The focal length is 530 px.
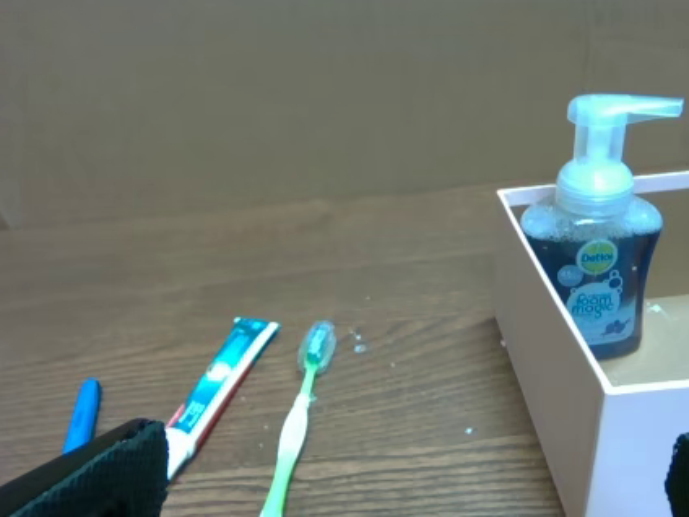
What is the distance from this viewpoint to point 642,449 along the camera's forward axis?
0.19 m

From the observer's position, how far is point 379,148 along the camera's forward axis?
1.949 feet

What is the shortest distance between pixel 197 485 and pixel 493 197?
1.345 ft

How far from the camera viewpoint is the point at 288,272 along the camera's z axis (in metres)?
0.49

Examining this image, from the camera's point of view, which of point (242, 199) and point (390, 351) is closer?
point (390, 351)

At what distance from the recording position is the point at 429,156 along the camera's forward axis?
59.5 centimetres

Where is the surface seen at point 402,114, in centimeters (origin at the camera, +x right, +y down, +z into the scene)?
(6.4, -15.6, 57.3)

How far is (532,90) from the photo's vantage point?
0.55 metres

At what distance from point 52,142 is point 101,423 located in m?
0.38

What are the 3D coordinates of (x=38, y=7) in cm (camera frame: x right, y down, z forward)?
(-28.9, -24.0, 54.6)

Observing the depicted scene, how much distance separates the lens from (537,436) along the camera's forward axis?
11.27 inches

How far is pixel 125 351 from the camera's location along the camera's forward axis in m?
0.42

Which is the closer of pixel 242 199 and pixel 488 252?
pixel 488 252

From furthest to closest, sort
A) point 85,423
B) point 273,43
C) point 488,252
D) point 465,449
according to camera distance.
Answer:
point 273,43 → point 488,252 → point 85,423 → point 465,449

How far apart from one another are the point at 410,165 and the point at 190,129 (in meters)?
0.24

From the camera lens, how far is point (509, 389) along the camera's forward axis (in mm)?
322

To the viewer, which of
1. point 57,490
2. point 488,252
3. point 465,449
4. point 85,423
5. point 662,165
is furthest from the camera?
point 662,165

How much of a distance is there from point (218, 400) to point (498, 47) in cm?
43.3

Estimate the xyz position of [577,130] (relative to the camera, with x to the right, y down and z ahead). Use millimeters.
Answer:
(131, -72, 282)

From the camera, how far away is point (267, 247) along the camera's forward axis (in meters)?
0.54

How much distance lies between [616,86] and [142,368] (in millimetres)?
533

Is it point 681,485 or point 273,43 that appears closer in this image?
point 681,485

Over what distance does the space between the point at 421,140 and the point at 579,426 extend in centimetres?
42.4
